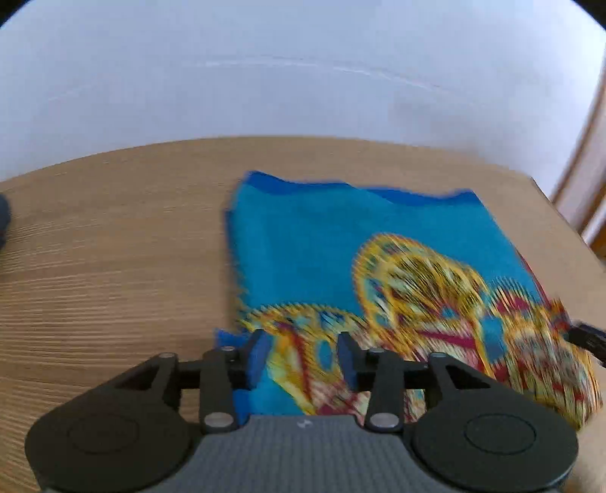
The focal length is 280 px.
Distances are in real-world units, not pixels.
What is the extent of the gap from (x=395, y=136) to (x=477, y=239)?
34.0cm

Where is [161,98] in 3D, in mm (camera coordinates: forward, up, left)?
(374, 280, 239)

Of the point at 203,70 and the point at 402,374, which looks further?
the point at 203,70

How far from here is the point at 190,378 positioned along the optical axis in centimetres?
8.7

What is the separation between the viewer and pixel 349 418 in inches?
2.39

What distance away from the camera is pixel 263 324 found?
21.8cm

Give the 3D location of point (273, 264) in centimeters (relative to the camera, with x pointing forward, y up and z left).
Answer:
(26.2, 0.0, 2.7)

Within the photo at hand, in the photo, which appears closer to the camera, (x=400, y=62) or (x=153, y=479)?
(x=153, y=479)

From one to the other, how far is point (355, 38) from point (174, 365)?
1.784 ft

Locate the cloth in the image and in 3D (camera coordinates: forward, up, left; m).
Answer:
(341, 266), at (0.268, -0.002, -0.036)

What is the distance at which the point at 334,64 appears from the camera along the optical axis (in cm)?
41.3

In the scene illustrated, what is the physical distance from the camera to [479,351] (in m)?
0.213

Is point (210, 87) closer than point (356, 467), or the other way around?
point (356, 467)

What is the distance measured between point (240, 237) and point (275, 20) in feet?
1.212

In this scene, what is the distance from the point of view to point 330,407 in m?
0.174

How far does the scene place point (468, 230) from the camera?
0.328m

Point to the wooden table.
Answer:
[113, 246]

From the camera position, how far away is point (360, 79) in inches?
17.48

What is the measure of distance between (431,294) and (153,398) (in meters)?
0.252
